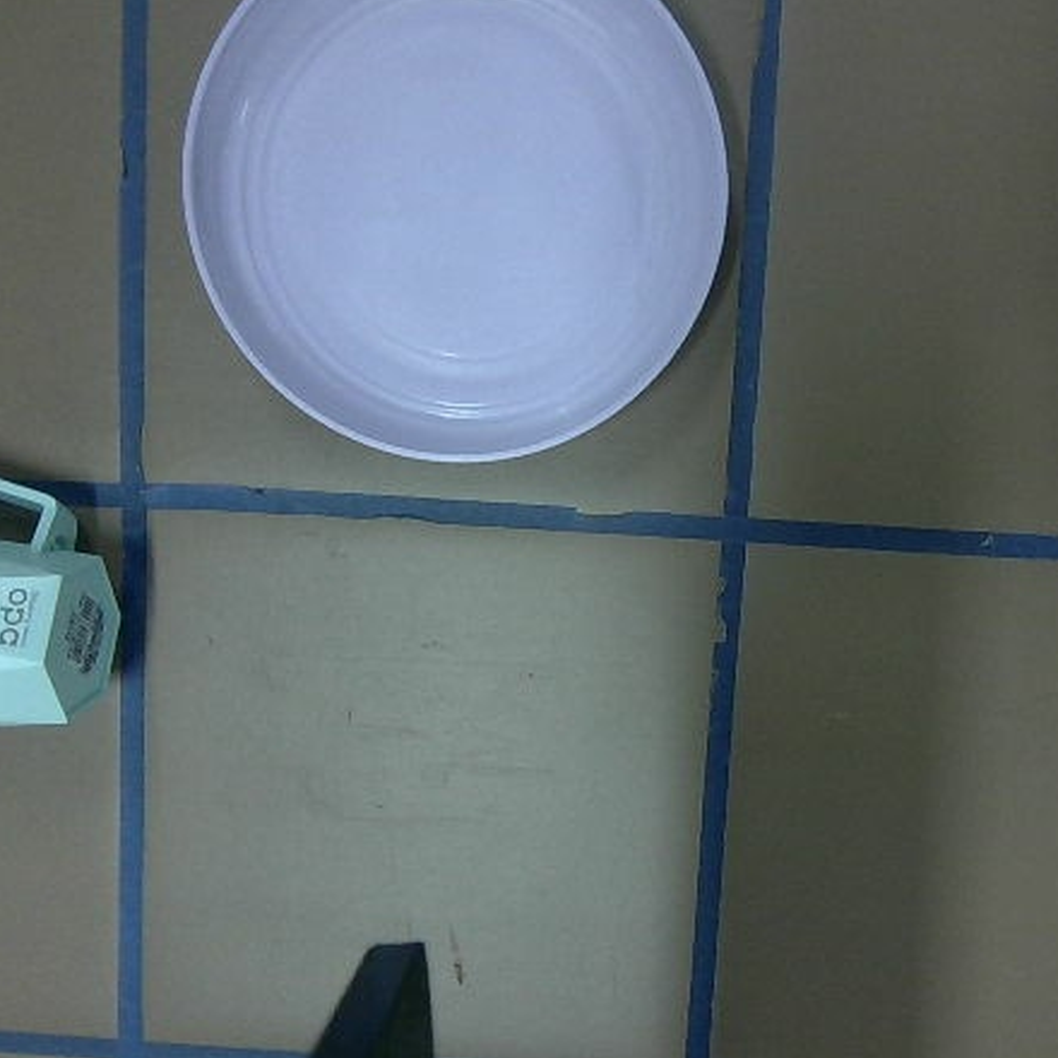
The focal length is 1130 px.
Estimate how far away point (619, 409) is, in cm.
42.5
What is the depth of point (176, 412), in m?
0.451
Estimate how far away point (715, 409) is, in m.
0.450
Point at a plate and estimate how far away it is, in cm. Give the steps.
Location: (460, 186)
Edges: (188, 221), (724, 221)
Apparent size = 724 - 188 = 536 px
Physical size: about 20.0 cm
Depth = focal length * physical size / apparent size = 1130 * 20.0 / 536 = 42.2 cm
